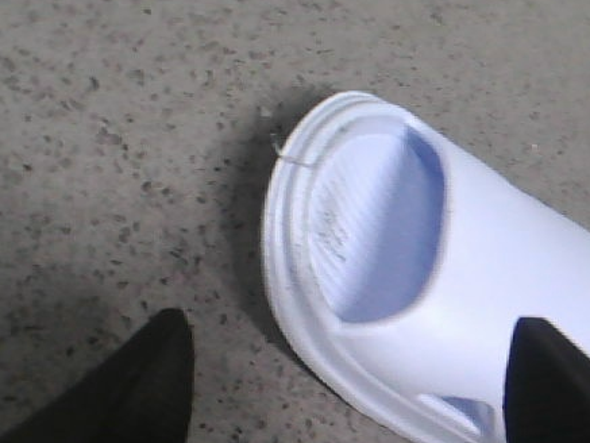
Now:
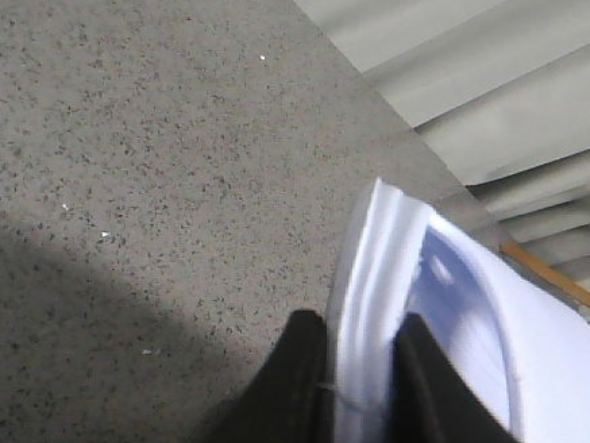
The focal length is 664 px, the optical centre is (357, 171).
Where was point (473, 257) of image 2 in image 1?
moved
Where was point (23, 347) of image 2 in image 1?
hidden
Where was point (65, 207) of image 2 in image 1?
hidden
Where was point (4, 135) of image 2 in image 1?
hidden
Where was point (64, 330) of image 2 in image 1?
hidden
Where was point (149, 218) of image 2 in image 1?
hidden
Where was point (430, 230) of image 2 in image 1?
moved
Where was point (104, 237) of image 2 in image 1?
hidden
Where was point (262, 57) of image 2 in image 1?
out of view
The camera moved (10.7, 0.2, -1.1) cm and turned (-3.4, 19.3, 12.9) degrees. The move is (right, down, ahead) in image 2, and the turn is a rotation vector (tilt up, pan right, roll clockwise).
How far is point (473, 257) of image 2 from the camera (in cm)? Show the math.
Match in image 1: it moved, so can't triangulate
Estimated depth: about 14.5 cm
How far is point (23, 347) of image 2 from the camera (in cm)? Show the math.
Match in image 1: hidden, so can't triangulate
Estimated depth: about 27.7 cm
